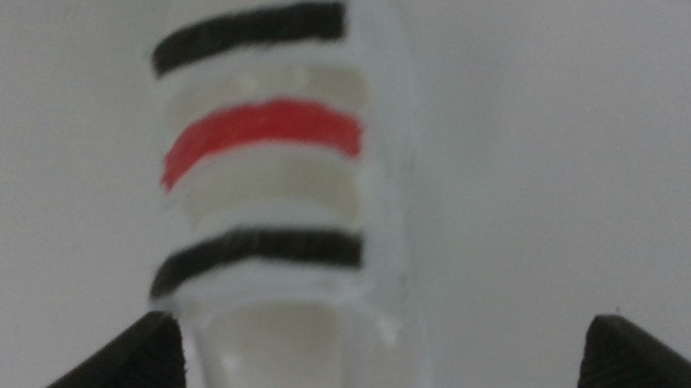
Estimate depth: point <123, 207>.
19.1 cm
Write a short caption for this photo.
A blurry close-up of a whitish, see-through object with black and red stripes on a pale surface.
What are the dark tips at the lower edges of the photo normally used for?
They look like gripper fingers, which are normally used for grasping and holding things.
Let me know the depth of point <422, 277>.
17.3 cm
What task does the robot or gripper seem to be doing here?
It seems to be approaching an object on a pale surface, perhaps to pick it up.
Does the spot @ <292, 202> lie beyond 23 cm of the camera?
no
